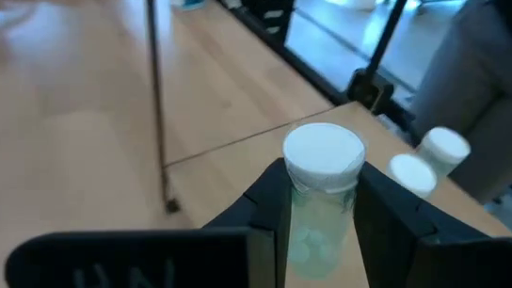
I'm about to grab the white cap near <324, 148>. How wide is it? 25 mm.
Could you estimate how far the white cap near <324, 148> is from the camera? 97 mm.
